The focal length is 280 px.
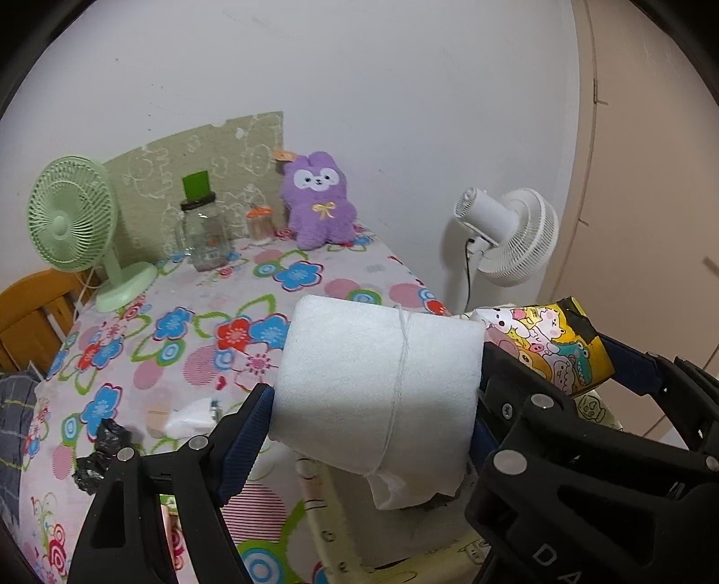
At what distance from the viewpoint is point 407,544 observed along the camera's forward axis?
5.78 inches

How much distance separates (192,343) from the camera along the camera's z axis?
0.318 metres

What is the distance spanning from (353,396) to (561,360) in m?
0.091

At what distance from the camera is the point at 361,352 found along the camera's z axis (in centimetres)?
10.6

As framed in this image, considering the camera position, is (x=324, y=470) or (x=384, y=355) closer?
(x=384, y=355)

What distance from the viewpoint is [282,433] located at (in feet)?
0.335

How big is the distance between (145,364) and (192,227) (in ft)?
0.848

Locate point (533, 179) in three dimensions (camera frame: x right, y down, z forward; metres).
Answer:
(0.613, -0.485, 0.767)

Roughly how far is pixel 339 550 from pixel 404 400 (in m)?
0.076

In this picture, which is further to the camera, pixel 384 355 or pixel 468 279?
pixel 468 279

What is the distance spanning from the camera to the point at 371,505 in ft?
0.569

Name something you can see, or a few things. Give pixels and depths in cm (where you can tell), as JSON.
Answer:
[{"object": "white foam roll", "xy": [377, 391], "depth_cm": 9.8}, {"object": "black scrap", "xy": [96, 458]}, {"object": "purple plush", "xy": [319, 202], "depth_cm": 49.2}, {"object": "jar", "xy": [204, 234], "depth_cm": 43.0}, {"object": "green fan", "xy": [72, 225]}]

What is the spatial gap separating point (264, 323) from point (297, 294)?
0.243ft

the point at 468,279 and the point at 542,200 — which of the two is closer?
the point at 542,200

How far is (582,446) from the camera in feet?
0.142

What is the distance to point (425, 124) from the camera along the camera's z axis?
0.570 meters

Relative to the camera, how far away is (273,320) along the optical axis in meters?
0.356

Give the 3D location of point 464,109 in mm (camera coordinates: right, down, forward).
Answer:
(279, -558, 562)
